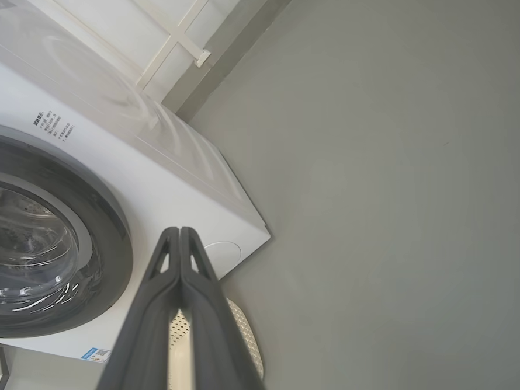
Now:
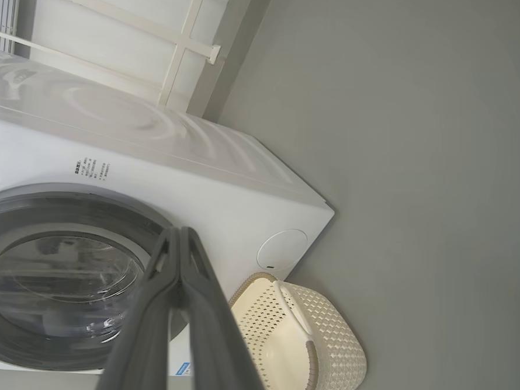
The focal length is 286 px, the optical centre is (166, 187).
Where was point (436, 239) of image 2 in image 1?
[350, 280]
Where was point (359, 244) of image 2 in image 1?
[284, 269]
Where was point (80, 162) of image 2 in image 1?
[43, 114]
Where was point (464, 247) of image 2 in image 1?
[371, 293]
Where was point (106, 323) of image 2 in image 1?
[22, 292]
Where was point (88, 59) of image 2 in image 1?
[76, 16]
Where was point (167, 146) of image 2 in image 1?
[137, 128]
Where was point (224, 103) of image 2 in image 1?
[198, 107]
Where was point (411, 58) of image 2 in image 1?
[372, 119]
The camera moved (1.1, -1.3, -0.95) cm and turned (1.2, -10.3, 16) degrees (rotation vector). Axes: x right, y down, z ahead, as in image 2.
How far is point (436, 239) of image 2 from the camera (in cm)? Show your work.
Match in image 1: (350, 280)
Lens distortion: too large to triangulate
Estimated depth ≈ 37.3 cm
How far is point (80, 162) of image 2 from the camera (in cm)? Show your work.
Match in image 1: (43, 114)
Lens distortion: small
Corrected for the turn = (43, 114) rotated by (-1.2, 10.3, -16) degrees = (87, 152)
Shift in y = 152 - 162 = -10 px
Pixels from centre = 152 - 187 = -35 px
Depth = (focal length × move down - pixels from centre × move ahead) / shift = (286 × (-1.3) - (-35) × (-0.95)) / (-10) = (-371.8 - 33.25) / (-10) = -405.05 / (-10) = 40.5 cm
